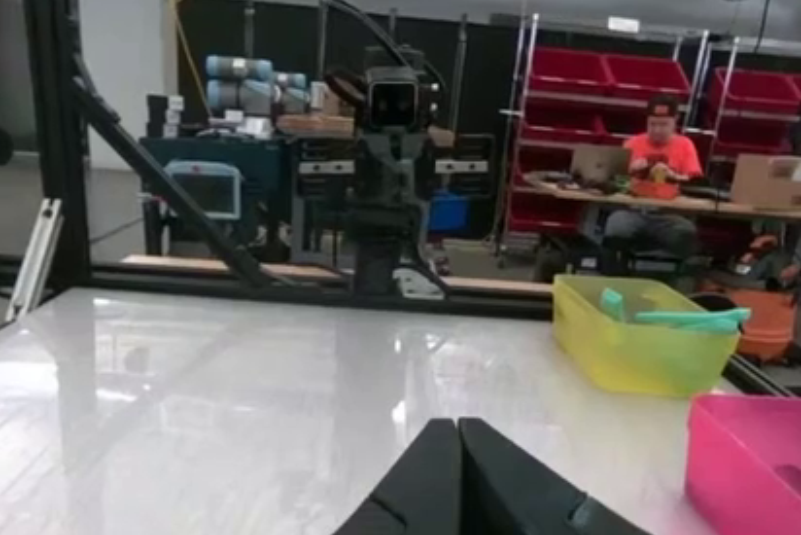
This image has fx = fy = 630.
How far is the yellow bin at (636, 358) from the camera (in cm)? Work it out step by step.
Physical span: about 17.8 cm
Edge pixels: (554, 329), (735, 343)
Apparent span = sqrt((735 - 554)^2 + (343 - 329)^2) = 182 px
Depth = focal length * physical span / apparent span = 630 * 17.8 / 182 = 61.6 cm
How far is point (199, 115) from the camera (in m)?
3.077
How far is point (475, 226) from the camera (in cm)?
460.9
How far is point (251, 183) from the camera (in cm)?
281.9
